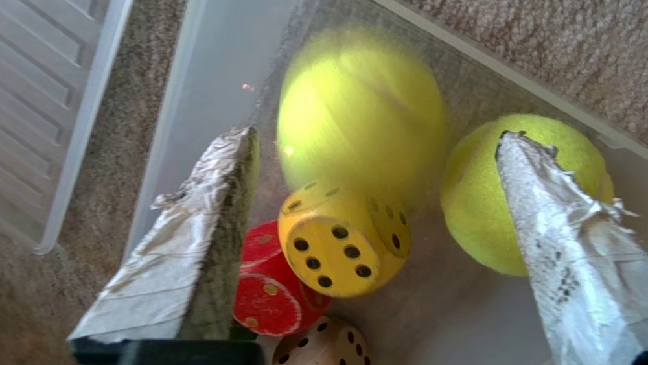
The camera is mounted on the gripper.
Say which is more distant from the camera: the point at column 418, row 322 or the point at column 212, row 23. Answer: the point at column 418, row 322
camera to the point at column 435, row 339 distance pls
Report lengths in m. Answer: 0.257 m
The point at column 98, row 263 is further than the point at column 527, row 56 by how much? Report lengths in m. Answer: 0.162 m
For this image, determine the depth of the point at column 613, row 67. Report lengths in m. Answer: 0.171 m
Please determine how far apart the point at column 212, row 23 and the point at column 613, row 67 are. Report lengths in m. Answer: 0.193 m
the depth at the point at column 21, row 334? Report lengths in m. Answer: 0.428 m
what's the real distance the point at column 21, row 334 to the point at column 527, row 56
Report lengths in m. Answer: 0.505 m
